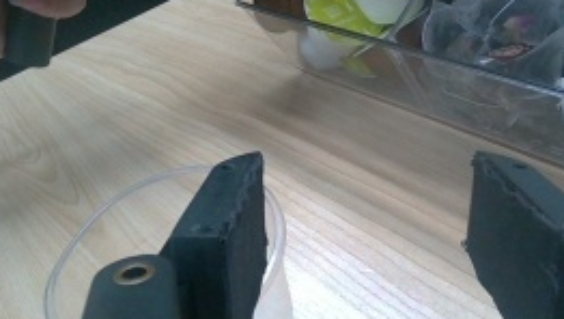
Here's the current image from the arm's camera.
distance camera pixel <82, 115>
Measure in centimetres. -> About 41.1 centimetres.
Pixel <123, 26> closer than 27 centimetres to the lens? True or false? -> false
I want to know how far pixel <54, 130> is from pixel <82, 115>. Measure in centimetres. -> About 2.4 centimetres apart.
